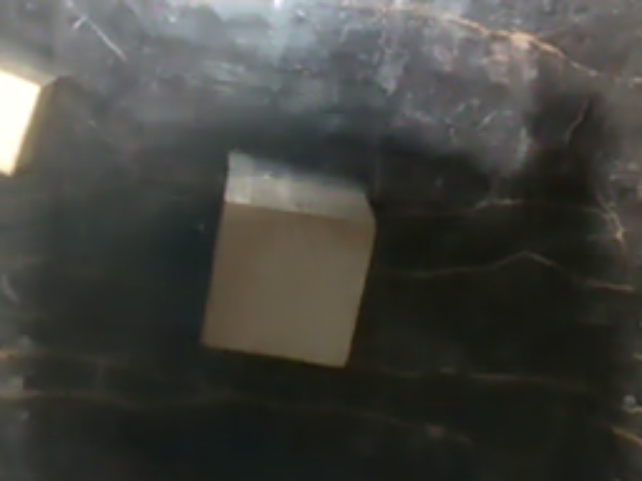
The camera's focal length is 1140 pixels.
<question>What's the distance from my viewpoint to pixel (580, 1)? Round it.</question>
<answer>39 centimeters.</answer>
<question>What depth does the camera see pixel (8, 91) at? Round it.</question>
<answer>40 centimeters.</answer>
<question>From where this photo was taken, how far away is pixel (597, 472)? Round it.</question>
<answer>42 centimeters.</answer>
